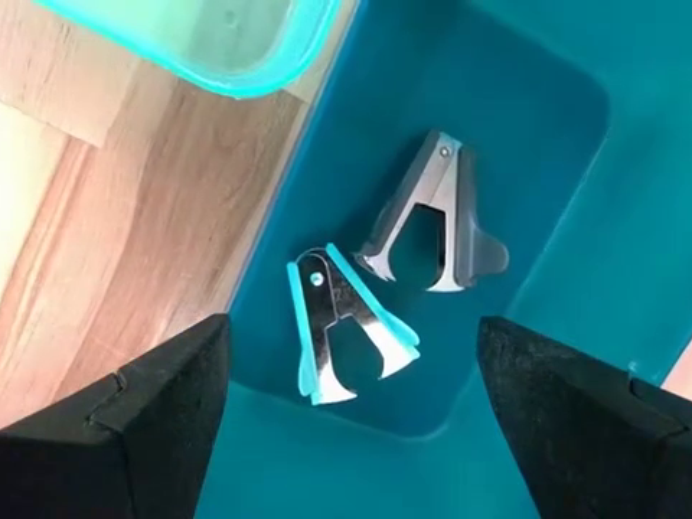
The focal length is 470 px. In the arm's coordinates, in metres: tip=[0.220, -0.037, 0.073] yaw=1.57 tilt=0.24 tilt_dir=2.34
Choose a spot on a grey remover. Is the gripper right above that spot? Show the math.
Grey remover: at (438, 176)
Spot straight below the gripper: (311, 287)
Error right in the picture ≈ 0.045 m
Error up in the picture ≈ 0.039 m
Picture right, in the arm's axes = (cos(yaw), sin(yaw)) = (cos(1.57), sin(1.57)) = (0.001, 1.000)
Picture up, in the arm's axes = (-sin(yaw), cos(yaw)) = (-1.000, 0.001)
Move = error right × picture right + error up × picture up = 0.045 × (0.001, 1.000) + 0.039 × (-1.000, 0.001) = (-0.039, 0.045) m
New position = tip + move = (0.220, -0.037) + (-0.039, 0.045) = (0.181, 0.008) m
Length of the move = √((-0.039)² + 0.045²) = 0.060 m
Lined up (within 0.02 m)? 0.060 ≥ 0.02, so no
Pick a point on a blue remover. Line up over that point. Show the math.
Blue remover: at (343, 299)
Spot straight below the gripper: (311, 287)
Error right in the picture ≈ 0.011 m
Error up in the picture ≈ -0.004 m
Picture right, in the arm's axes = (cos(yaw), sin(yaw)) = (cos(1.57), sin(1.57)) = (0.001, 1.000)
Picture up, in the arm's axes = (-sin(yaw), cos(yaw)) = (-1.000, 0.001)
Move = error right × picture right + error up × picture up = 0.011 × (0.001, 1.000) + (-0.004) × (-1.000, 0.001) = (0.004, 0.011) m
New position = tip + move = (0.220, -0.037) + (0.004, 0.011) = (0.224, -0.026) m
Length of the move = √(0.004² + 0.011²) = 0.012 m
Lined up already (within 0.02 m)? 0.012 < 0.02, so yes
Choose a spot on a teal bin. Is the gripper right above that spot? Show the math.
Teal bin: at (570, 202)
Spot straight below the gripper: (311, 287)
Error right in the picture ≈ 0.109 m
Error up in the picture ≈ 0.029 m
Picture right, in the arm's axes = (cos(yaw), sin(yaw)) = (cos(1.57), sin(1.57)) = (0.001, 1.000)
Picture up, in the arm's axes = (-sin(yaw), cos(yaw)) = (-1.000, 0.001)
Move = error right × picture right + error up × picture up = 0.109 × (0.001, 1.000) + 0.029 × (-1.000, 0.001) = (-0.029, 0.109) m
New position = tip + move = (0.220, -0.037) + (-0.029, 0.109) = (0.191, 0.072) m
Length of the move = √((-0.029)² + 0.109²) = 0.113 m
Lined up (within 0.02 m)? 0.113 ≥ 0.02, so no
